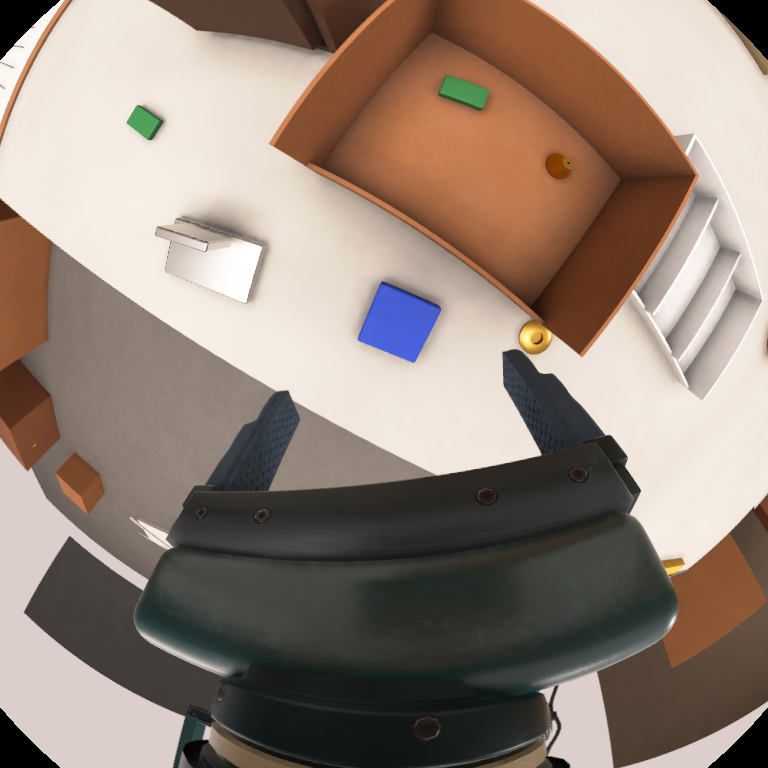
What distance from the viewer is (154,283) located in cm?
22.4

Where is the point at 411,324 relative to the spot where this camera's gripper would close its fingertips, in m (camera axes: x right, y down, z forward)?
(0.015, -0.047, 0.073)

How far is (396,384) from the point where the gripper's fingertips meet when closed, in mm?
112

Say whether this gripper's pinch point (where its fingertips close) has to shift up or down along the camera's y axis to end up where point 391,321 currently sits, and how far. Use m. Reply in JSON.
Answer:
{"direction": "up", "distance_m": 0.049}

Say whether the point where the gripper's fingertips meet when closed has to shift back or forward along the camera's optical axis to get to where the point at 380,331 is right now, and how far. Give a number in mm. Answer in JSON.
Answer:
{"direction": "forward", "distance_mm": 77}

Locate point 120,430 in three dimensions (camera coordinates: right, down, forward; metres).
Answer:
(-1.688, 0.298, 1.405)

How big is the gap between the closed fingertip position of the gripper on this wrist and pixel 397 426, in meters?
0.139

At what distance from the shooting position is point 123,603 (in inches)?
123.57

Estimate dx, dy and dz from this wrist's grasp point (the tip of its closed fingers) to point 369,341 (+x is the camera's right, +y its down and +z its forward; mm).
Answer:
(-17, -35, 81)

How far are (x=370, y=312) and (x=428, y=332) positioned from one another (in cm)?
4.7

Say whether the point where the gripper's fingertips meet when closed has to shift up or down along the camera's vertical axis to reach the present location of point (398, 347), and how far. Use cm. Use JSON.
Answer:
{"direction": "up", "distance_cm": 3.0}

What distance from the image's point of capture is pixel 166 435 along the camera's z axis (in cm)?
137.5

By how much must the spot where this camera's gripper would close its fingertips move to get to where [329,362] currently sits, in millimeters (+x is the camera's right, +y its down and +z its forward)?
(-52, -20, 105)

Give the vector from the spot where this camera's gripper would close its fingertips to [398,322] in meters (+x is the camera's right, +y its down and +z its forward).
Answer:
(0.005, -0.048, 0.073)

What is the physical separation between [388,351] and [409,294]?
4.8 centimetres

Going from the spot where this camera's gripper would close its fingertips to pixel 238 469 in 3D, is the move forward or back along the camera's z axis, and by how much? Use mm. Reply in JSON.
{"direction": "back", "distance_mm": 51}

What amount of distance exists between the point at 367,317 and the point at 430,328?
49 millimetres

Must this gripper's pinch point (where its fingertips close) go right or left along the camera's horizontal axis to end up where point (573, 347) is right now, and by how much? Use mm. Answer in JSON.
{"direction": "right", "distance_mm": 107}

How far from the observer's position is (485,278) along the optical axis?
0.199m

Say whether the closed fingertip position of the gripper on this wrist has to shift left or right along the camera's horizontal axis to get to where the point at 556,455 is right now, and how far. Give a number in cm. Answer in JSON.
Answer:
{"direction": "right", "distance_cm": 3.3}
